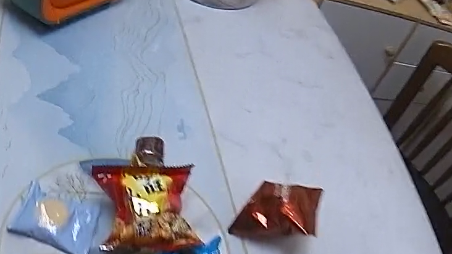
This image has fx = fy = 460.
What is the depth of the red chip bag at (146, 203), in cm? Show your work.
Real size ≈ 8.6 cm
Edge pixels: (142, 166), (152, 251)
Size in the image = √((152 − 142)² + (251 − 166)²) = 86 px
Distance from the camera = focal length × real size / size in the image = 460 × 8.6 / 86 = 46.0 cm
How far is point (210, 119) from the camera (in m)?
0.622
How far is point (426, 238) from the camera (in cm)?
58.5
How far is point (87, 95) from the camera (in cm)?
60.0
